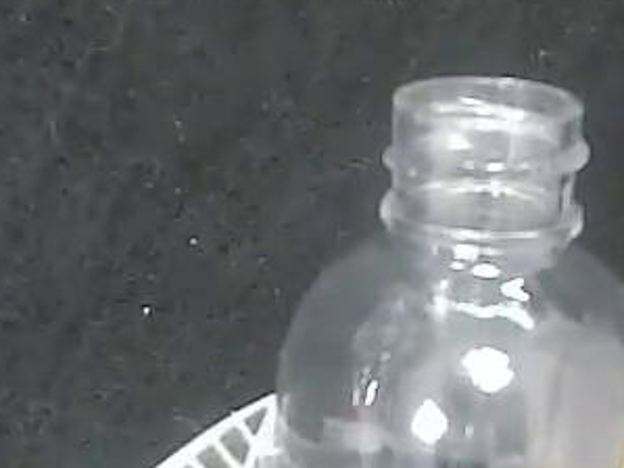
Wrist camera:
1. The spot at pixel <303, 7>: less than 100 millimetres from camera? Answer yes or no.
no
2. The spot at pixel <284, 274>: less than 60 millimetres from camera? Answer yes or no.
no
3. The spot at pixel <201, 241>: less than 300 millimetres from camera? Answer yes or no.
yes
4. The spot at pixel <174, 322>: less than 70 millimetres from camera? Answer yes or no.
no
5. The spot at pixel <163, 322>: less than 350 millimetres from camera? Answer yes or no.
yes
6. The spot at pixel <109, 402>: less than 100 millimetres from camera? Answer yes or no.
no
